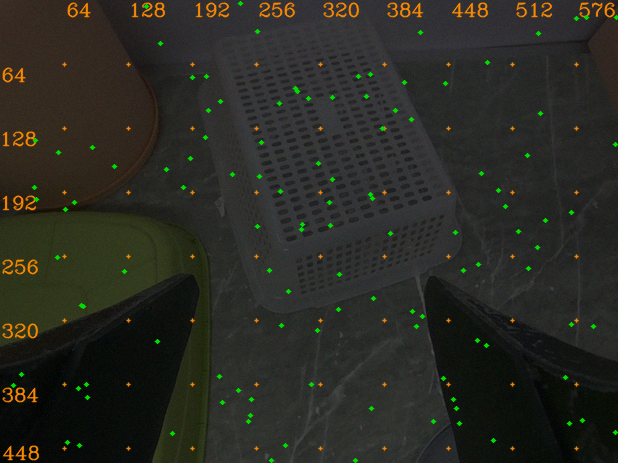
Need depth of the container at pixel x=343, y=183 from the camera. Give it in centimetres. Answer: Depth: 42.2 cm.
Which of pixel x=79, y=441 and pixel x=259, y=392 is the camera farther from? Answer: Pixel x=259, y=392, it's more distant.
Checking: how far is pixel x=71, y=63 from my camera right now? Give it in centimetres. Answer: About 39.6 cm from the camera.
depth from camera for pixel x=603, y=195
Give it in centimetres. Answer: 53.6 cm from the camera.
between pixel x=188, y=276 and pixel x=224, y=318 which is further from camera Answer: It would be pixel x=224, y=318.
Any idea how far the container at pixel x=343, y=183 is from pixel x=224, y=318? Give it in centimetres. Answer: roughly 20.1 cm
